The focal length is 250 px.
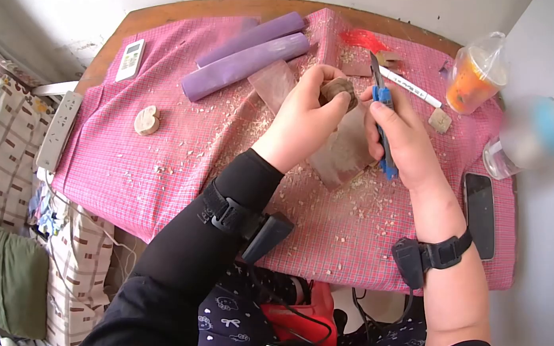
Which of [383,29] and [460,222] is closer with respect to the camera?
[460,222]

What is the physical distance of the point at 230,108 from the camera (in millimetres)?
392

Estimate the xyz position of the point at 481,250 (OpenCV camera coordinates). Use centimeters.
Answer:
(34.2, 12.4, 28.4)

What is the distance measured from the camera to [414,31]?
0.465 meters

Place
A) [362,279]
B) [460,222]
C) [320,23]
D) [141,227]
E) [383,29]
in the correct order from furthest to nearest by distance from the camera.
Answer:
1. [383,29]
2. [320,23]
3. [141,227]
4. [362,279]
5. [460,222]

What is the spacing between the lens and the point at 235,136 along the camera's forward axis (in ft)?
1.219

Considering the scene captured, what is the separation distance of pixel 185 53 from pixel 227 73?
0.143m

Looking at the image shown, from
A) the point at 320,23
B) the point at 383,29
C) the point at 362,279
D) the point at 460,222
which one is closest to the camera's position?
the point at 460,222

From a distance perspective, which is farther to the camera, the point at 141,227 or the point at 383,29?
the point at 383,29

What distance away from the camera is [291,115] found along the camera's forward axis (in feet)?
0.844

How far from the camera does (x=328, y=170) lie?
34.4 centimetres

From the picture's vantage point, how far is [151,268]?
0.250m

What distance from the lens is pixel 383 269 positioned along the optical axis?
297 millimetres

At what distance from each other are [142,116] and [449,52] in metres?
0.700

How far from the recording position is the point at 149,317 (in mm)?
192

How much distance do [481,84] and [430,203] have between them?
23.6 cm

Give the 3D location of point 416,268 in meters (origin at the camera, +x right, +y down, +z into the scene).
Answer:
(0.178, 0.121, 0.257)

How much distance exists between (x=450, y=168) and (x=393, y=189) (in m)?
0.124

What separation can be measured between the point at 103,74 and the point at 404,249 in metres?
0.724

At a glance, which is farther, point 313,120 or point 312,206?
point 312,206

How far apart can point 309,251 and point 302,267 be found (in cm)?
2.5

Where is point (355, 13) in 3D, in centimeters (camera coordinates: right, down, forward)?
(19.3, -39.4, 48.3)

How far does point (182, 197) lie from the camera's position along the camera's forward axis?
0.339m
